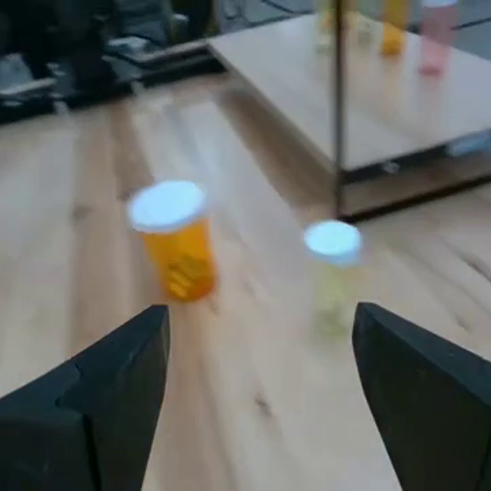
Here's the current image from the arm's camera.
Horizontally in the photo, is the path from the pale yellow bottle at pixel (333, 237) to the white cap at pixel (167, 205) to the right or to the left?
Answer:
Left.
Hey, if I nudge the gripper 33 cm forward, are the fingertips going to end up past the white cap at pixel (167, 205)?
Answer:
Yes.
